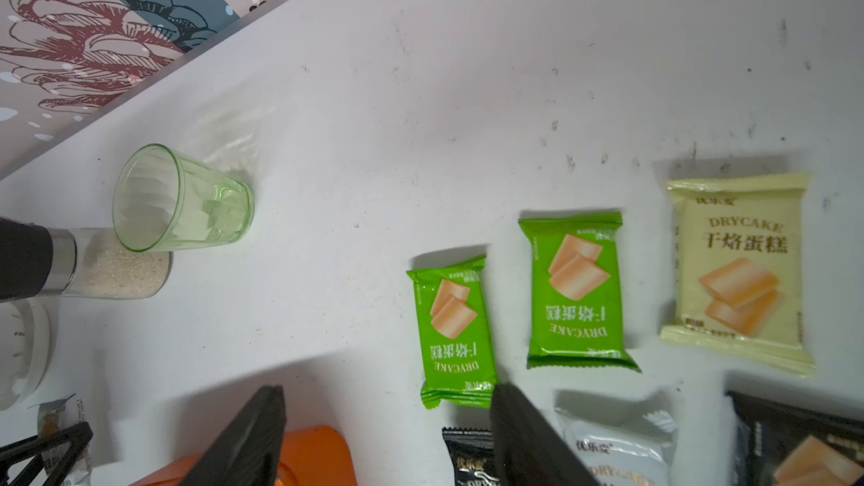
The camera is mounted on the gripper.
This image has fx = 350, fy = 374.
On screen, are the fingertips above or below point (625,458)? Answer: above
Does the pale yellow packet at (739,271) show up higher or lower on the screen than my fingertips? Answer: higher
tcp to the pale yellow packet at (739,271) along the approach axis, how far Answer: 7.6 cm
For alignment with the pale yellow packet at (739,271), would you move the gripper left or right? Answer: right
